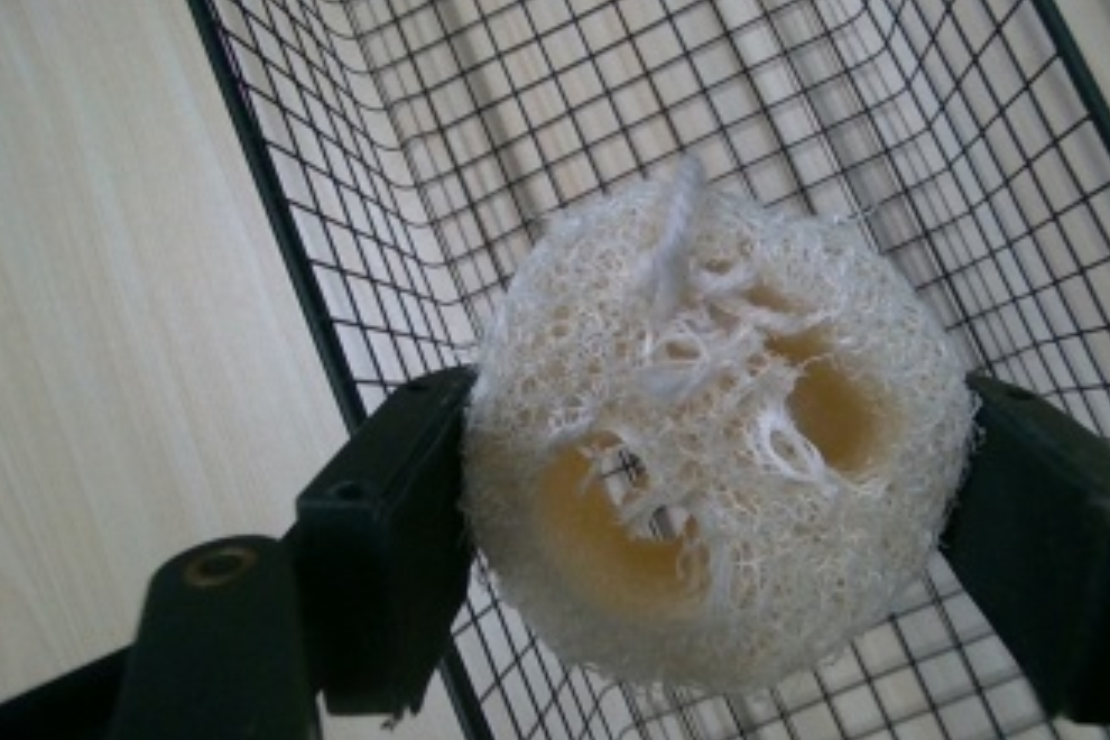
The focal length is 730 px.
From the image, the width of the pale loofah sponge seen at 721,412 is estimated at 5.0 cm.
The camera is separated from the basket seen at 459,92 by 22.2 cm.
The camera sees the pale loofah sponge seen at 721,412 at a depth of 7.1 cm.
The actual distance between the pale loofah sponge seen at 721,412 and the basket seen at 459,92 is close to 18.5 cm.
